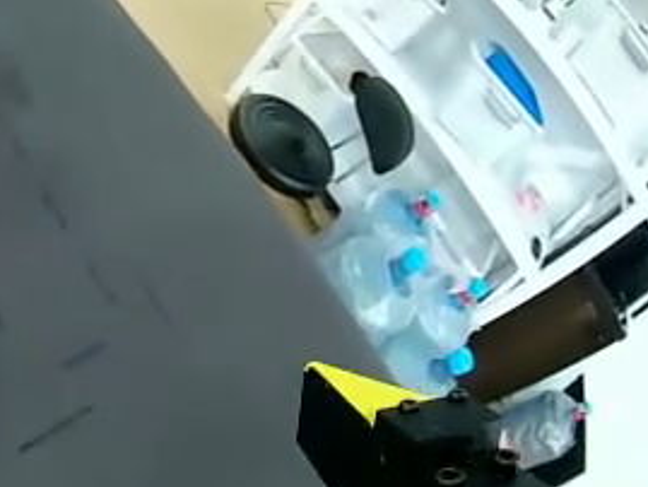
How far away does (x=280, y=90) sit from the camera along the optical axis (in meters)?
1.66

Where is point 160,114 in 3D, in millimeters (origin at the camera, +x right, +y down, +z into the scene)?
(-155, -125, 461)

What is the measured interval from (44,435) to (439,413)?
0.27m

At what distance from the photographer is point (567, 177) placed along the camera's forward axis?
1.66 meters

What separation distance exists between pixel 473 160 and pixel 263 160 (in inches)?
25.07

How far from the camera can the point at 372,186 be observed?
1.44 meters

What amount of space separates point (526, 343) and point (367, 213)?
772 millimetres

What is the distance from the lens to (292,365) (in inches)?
16.78

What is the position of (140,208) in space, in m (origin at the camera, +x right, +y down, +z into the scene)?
(-0.148, -0.028, 0.395)

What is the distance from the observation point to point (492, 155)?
139.4 cm

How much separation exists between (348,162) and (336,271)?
0.35 meters

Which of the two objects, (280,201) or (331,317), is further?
(280,201)

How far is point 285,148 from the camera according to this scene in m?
1.25

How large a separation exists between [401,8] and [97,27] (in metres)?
1.11

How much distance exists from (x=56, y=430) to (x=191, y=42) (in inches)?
71.00

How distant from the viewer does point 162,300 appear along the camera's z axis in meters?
0.37

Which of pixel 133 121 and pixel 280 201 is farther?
pixel 280 201

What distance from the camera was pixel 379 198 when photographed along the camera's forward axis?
1.37 metres

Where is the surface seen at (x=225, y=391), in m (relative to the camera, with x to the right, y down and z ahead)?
(-0.069, 0.112, 0.370)

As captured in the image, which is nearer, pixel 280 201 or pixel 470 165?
pixel 470 165

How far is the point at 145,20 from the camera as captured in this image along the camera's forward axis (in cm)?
168.5

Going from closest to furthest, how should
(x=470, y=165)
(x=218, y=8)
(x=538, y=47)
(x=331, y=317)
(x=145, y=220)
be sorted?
(x=145, y=220)
(x=331, y=317)
(x=538, y=47)
(x=470, y=165)
(x=218, y=8)

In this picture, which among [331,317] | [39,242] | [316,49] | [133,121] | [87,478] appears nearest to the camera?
[87,478]
